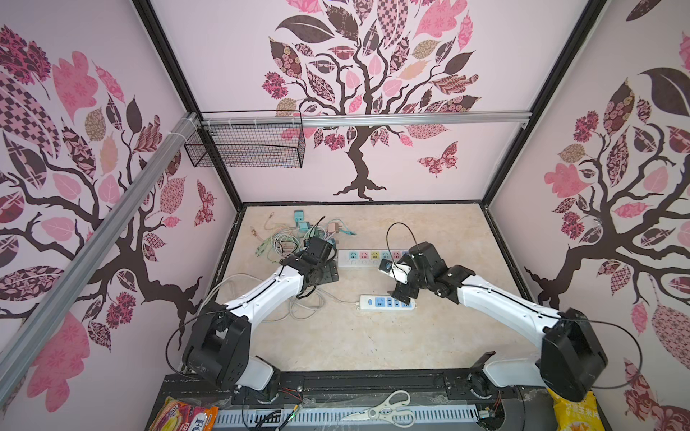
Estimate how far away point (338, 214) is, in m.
1.200
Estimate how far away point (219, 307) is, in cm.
45.3
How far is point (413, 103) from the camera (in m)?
0.931
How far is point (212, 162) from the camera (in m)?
1.041
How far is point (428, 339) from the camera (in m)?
0.845
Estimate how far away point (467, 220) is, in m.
1.174
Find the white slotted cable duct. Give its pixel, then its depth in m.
(456, 417), 0.711 m
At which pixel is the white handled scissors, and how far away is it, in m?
(394, 408), 0.719 m
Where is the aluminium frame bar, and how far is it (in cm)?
(132, 200), 63.4 cm
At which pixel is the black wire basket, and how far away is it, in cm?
(271, 139), 96.8 cm
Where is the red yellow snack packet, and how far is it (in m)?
(175, 414), 0.692 m
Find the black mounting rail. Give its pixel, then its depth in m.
(424, 388), 0.766 m
